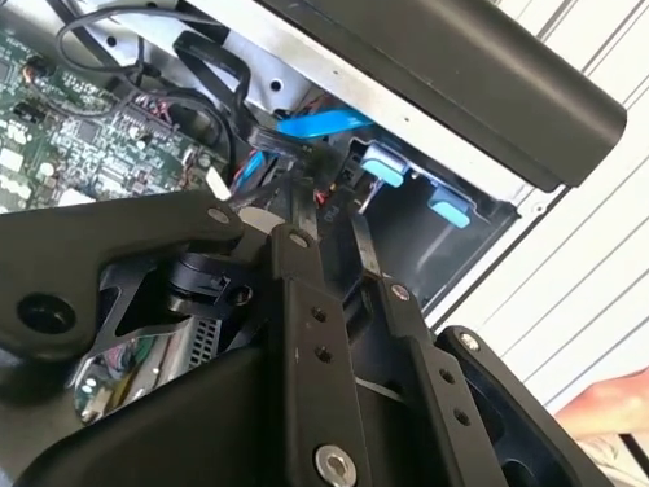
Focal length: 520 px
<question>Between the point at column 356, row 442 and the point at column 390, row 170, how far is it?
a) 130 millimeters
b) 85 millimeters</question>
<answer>a)</answer>
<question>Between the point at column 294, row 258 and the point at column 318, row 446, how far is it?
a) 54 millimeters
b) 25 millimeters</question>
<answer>a)</answer>
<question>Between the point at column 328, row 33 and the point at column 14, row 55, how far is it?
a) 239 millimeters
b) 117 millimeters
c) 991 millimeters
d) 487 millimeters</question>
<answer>a)</answer>
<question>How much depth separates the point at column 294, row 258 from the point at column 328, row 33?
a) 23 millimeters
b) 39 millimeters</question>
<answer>b)</answer>
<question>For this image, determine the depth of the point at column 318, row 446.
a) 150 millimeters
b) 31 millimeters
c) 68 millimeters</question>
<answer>c)</answer>
